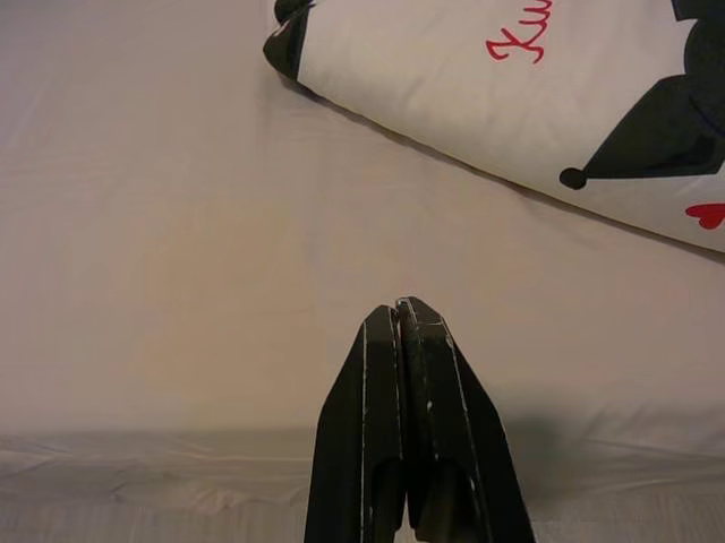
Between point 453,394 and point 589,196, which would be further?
point 589,196

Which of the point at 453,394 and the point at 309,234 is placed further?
the point at 309,234

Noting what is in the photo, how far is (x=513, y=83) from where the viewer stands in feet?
1.164

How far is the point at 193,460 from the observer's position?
0.386 m

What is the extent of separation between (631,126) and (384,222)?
0.197m

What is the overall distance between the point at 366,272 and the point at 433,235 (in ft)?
0.209

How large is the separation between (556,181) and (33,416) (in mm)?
467

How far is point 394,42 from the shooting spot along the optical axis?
40.5cm

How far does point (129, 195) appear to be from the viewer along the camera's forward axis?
49.8 centimetres

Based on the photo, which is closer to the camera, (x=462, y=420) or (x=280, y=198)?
(x=462, y=420)

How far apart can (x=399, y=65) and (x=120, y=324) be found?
33.4 centimetres

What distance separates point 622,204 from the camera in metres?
0.334

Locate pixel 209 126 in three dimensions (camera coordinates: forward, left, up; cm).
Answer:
(52.7, 17.6, 16.4)

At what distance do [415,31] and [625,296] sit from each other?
0.274m

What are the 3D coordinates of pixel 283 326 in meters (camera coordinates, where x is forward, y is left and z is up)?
(0.384, 0.067, -0.045)

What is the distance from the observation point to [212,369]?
37.9 centimetres

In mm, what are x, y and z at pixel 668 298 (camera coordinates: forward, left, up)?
(328, -213, -19)

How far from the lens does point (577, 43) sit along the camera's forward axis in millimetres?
345

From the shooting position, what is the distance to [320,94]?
486 millimetres

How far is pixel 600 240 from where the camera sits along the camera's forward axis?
358mm

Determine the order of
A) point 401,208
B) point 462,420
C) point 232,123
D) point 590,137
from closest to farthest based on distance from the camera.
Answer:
1. point 462,420
2. point 590,137
3. point 401,208
4. point 232,123

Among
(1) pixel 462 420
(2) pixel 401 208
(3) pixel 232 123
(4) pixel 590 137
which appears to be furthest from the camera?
(3) pixel 232 123

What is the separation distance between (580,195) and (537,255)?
0.054 metres
